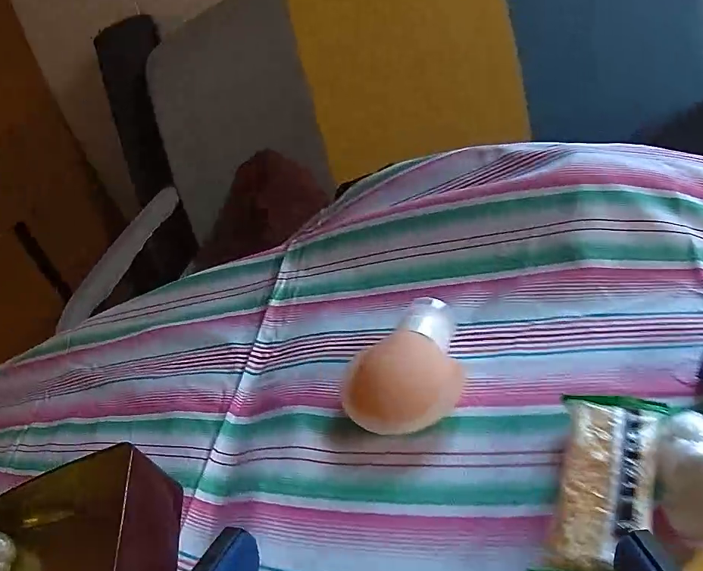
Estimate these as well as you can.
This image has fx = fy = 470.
The surface at x=364, y=79 is how far from the surface at x=547, y=151?
Options: 0.32m | 0.54m
0.54m
The surface at x=221, y=158 is how far from the surface at x=110, y=170?
Options: 0.65m | 0.32m | 0.08m | 0.16m
0.65m
The surface at x=608, y=397 is how far from the surface at x=64, y=425?
Options: 0.25m | 1.02m | 2.06m | 0.50m
0.50m
Is the surface at x=221, y=158 more than 0.6m from where the picture was taken?
Options: Yes | No
Yes
In this picture, how far from the camera is the surface at x=64, y=425?
Options: 0.26m | 1.12m | 0.68m | 0.42m
0.42m
Looking at this photo, what's the depth of the surface at x=605, y=173?
Options: 0.52m | 1.34m | 0.32m | 0.83m
0.32m
